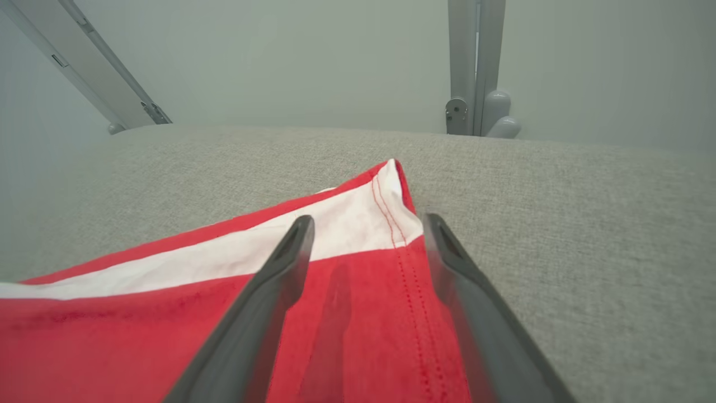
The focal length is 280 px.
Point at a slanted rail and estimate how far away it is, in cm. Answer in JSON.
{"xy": [84, 62], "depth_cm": 77.1}
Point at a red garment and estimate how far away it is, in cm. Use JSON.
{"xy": [112, 335], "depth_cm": 13.2}
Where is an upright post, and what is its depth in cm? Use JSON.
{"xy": [469, 62], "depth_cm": 41.9}
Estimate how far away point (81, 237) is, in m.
0.22
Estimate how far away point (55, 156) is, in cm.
73.0
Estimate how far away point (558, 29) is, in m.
0.34
